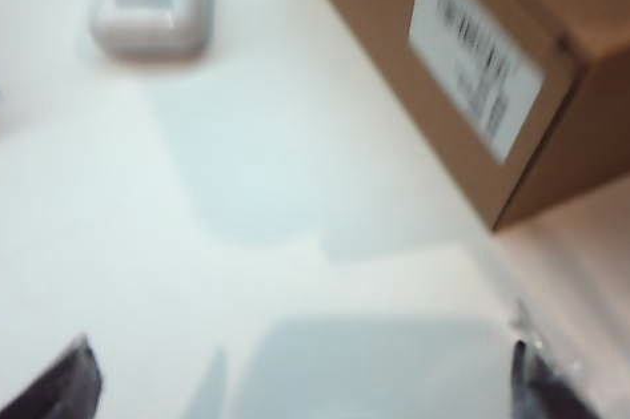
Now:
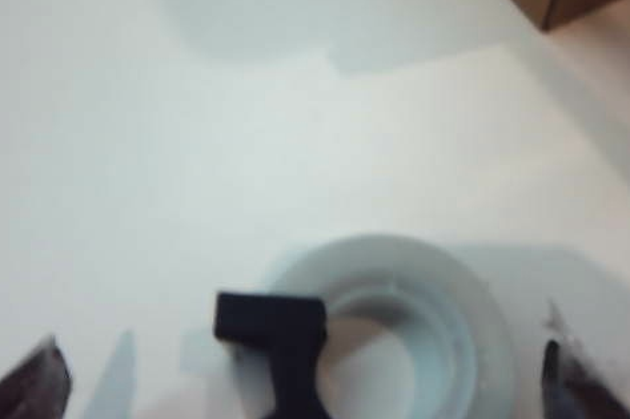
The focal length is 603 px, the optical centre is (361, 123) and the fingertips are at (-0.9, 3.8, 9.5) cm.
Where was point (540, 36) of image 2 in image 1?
[489, 237]
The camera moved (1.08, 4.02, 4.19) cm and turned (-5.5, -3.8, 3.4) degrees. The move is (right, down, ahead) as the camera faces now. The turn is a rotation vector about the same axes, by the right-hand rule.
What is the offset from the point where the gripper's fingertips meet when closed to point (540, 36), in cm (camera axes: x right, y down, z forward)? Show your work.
Same point in image 1: (489, 237)
Lens distortion: small
With the camera's turn undone = (489, 237) rotated by (5.5, 3.8, -3.4) degrees = (534, 170)
Shift in y = 170 - 36 = 134 px
Pixels from centre = 170 - 123 = 47 px
Depth = (focal length × move down - pixels from centre × move ahead) / shift = (603 × 4.02 - 47 × 4.19) / 134 = (2424.06 - 196.93) / 134 = 2227.13 / 134 = 16.6 cm
Right of the camera = (x - centre x) × depth / focal length = (540 - 361) × 16.6 / 603 = 4.9 cm
Down from the camera = (y - centre y) × depth / focal length = (36 - 123) × 16.6 / 603 = -2.4 cm
Offset = (right, down, depth) - fingertips = (4.9, -2.4, 16.6) - (-0.9, 3.8, 9.5) = (5.8, -6.2, 7.1) cm
Between the fingers? no
